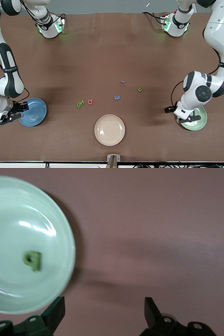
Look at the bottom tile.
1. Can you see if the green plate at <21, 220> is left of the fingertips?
yes
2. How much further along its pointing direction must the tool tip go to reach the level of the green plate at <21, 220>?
5.8 centimeters
